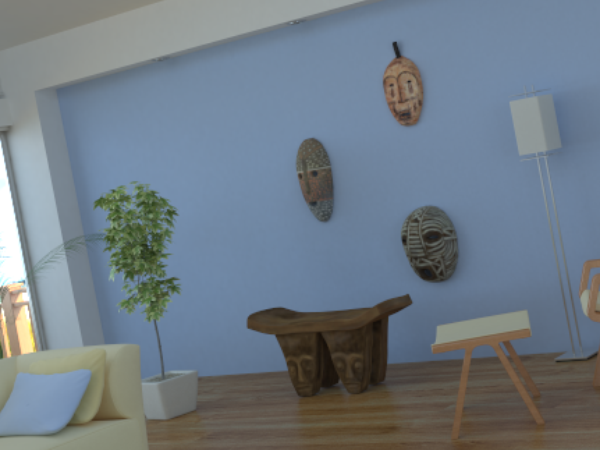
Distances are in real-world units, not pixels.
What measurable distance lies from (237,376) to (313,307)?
2.65 ft

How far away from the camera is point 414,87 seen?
23.8ft

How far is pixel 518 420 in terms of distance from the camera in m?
5.59

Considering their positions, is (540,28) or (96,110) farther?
(96,110)

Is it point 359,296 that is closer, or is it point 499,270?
point 499,270

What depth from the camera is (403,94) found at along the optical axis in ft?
24.0

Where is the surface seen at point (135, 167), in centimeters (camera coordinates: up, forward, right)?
(41, 888, -115)

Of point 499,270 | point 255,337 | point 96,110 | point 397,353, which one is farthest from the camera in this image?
point 96,110

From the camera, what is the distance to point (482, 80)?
7.01 m

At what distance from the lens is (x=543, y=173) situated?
685cm

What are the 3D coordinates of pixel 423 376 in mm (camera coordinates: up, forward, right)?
(-867, 7084, 712)

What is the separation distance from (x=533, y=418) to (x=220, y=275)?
341 cm

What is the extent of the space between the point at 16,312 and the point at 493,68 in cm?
423

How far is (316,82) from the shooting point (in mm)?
7757

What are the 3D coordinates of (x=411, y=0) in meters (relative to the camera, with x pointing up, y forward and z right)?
(1.33, 7.22, 0.66)

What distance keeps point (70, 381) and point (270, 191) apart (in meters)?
2.69

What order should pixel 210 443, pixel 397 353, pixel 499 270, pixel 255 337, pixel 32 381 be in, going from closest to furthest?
pixel 32 381, pixel 210 443, pixel 499 270, pixel 397 353, pixel 255 337

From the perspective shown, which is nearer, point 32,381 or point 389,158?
point 32,381

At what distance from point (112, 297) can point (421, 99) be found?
313 cm

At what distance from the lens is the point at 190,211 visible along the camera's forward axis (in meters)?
8.62

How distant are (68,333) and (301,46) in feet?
9.69

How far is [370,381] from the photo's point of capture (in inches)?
280

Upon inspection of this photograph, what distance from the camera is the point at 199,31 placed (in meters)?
8.03
